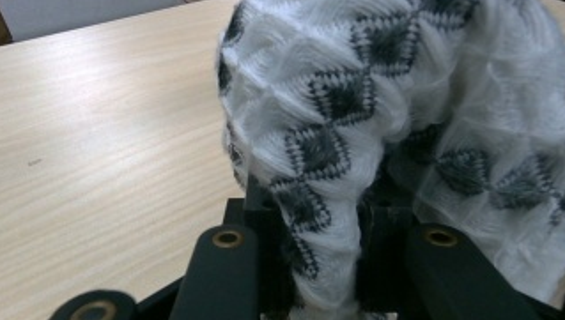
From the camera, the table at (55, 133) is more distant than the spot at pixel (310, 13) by two hundred twenty-five millimetres.
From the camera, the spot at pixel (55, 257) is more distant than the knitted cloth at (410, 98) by one hundred forty-six millimetres.
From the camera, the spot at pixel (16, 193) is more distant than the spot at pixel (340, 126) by one hundred eighty millimetres.
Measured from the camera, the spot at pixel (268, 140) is seventy millimetres away.
